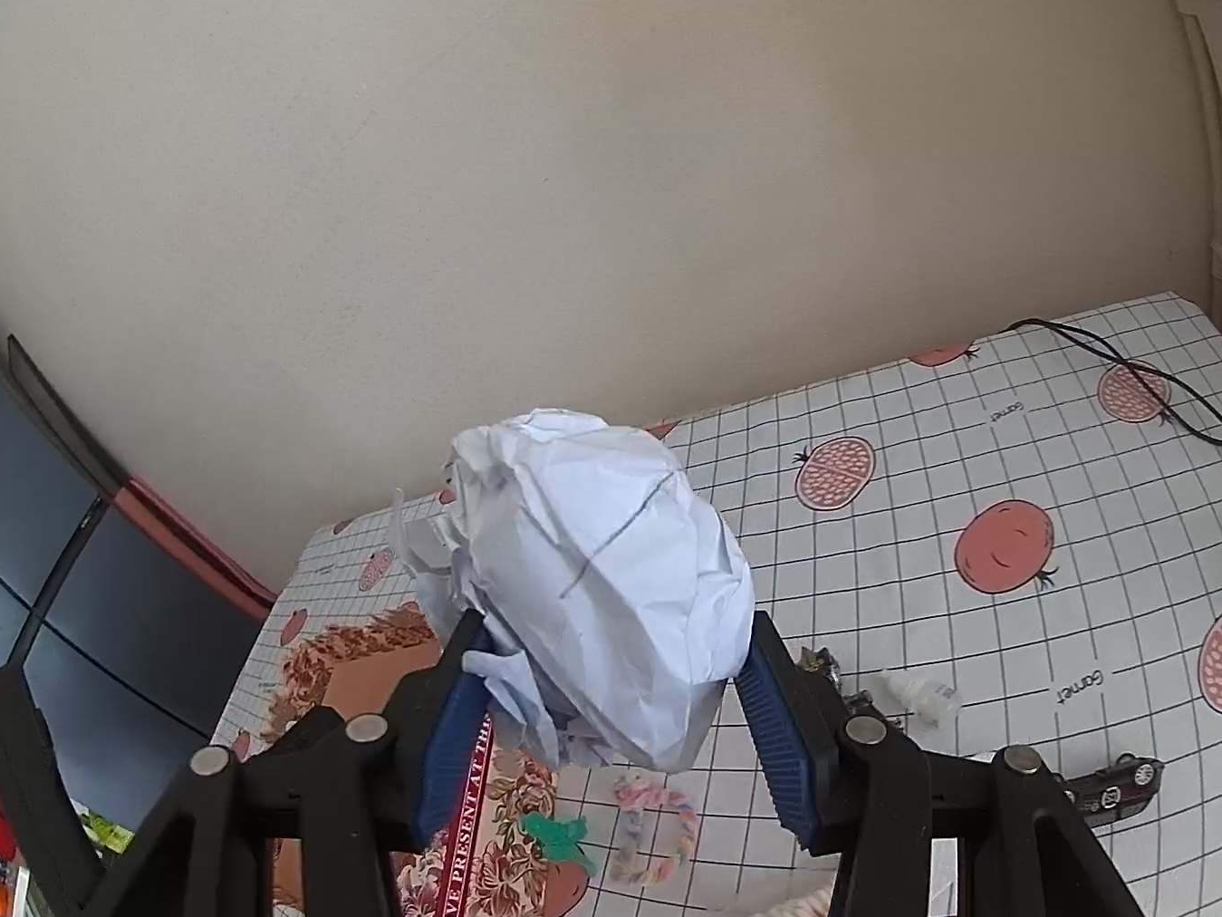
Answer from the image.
If a crop box centered on the green clip were slid until it was centered on the small white bottle at (x=921, y=694), would it slide left or right?
right
Would an on-camera flash light the small white bottle at (x=921, y=694) more strongly than the crumpled paper ball?
no
In a copy of this image mirrored top-to-bottom, is the green clip to the right or left of the small white bottle at (x=921, y=694)?
left
In a depth map from this camera where larger values mean farther, would the crumpled paper ball have a larger value than the small white bottle at (x=921, y=694)?
no
